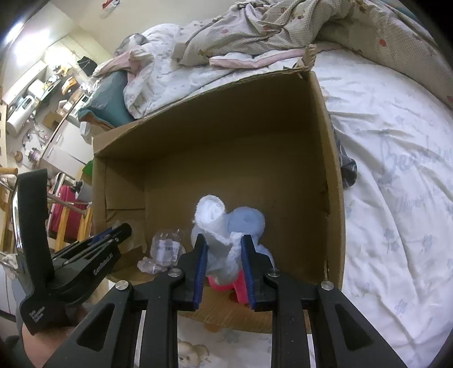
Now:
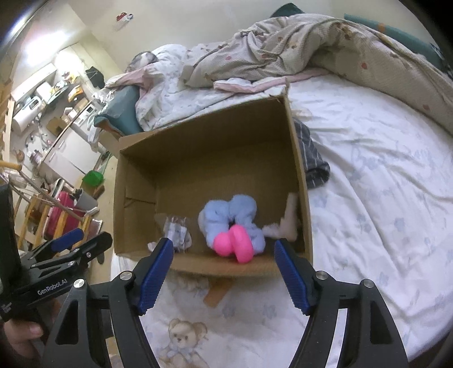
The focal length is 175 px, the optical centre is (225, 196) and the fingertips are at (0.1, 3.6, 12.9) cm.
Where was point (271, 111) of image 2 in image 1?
[287, 89]
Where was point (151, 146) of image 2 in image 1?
[137, 139]
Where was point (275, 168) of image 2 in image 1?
[291, 166]
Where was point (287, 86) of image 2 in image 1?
[309, 58]
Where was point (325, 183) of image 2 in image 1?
[350, 186]
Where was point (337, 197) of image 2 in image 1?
[364, 205]
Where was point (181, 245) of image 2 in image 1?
[174, 263]
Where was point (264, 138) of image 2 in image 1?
[276, 125]
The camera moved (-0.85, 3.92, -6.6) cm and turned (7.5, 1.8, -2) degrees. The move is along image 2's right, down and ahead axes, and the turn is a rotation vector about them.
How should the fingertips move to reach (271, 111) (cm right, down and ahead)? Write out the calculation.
Same point in image 1: (287, 89)
Lens distortion: too large to triangulate
Depth by eye ≈ 19.0 cm
Right of the camera ≈ 5.7 cm
Down from the camera ≈ -10.3 cm
Offset = (right, down, depth) - fingertips = (5.7, -10.3, 19.0) - (0.1, 3.6, 12.9) = (5.6, -13.9, 6.1) cm
Between the fingers? no
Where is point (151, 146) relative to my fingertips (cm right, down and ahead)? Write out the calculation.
Same point in image 1: (137, 139)
Lens distortion: too large to triangulate
Depth by eye ≈ 26.4 cm
Right of the camera ≈ -12.3 cm
Down from the camera ≈ -8.2 cm
Offset = (right, down, depth) - fingertips = (-12.3, -8.2, 26.4) - (0.1, 3.6, 12.9) = (-12.4, -11.8, 13.5) cm
Between the fingers? no
